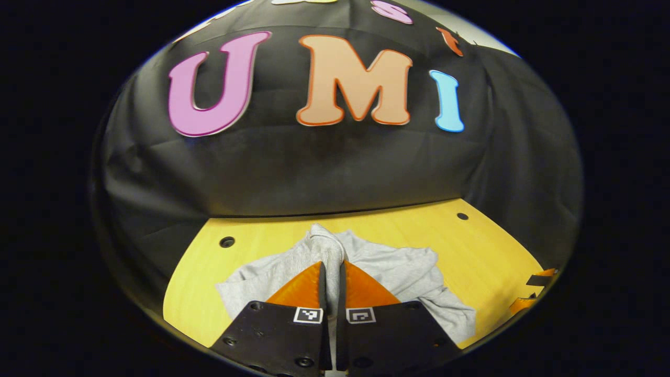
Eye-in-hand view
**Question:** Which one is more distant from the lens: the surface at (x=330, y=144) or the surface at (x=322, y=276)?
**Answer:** surface at (x=330, y=144)

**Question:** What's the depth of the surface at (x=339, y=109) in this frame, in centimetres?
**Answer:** 36.3

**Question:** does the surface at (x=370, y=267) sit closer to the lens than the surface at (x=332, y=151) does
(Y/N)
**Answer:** Y.

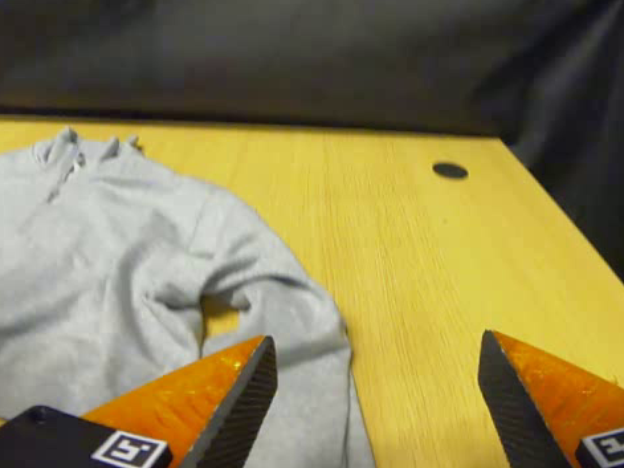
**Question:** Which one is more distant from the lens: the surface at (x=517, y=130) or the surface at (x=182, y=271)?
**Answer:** surface at (x=517, y=130)

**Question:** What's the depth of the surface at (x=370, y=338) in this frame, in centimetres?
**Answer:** 35.5

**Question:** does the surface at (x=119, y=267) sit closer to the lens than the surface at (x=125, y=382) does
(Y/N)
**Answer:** N.

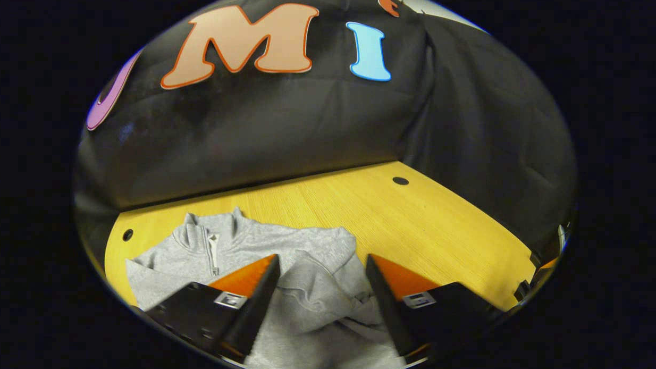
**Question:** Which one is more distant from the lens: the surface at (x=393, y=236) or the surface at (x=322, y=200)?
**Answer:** surface at (x=322, y=200)

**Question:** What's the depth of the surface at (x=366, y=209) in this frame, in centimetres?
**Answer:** 37.9

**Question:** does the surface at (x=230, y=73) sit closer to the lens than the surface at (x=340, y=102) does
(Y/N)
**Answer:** Y.

